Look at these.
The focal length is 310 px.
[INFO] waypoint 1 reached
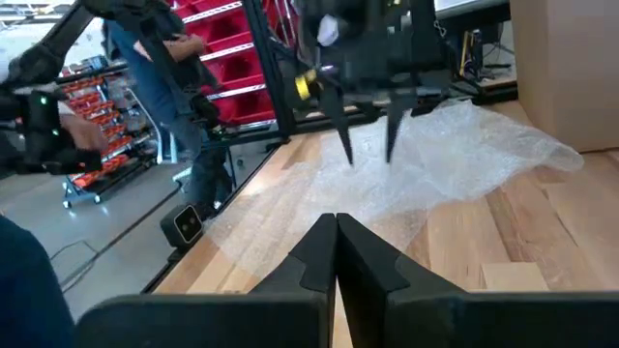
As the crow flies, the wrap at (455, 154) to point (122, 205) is 325.0 centimeters.
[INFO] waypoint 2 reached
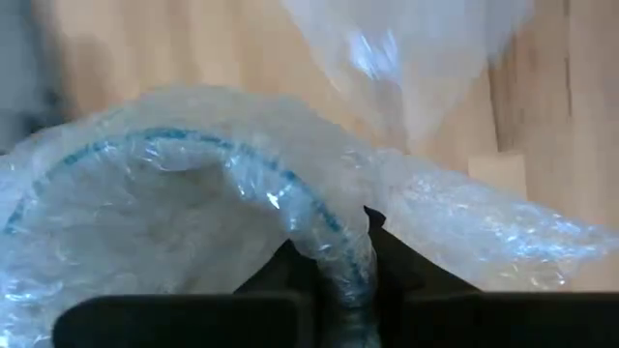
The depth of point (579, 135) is 24.9 centimeters.
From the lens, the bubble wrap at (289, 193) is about 7.6 centimeters away.
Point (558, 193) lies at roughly 25.7 centimeters from the camera.
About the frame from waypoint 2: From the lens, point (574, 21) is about 24.1 centimeters away.
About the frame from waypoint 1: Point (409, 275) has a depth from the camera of 6.4 centimeters.
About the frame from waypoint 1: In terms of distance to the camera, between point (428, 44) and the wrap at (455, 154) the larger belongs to the wrap at (455, 154).
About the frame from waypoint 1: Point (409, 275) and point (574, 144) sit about 46.3 centimeters from each other.
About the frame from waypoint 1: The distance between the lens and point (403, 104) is 33.7 centimeters.
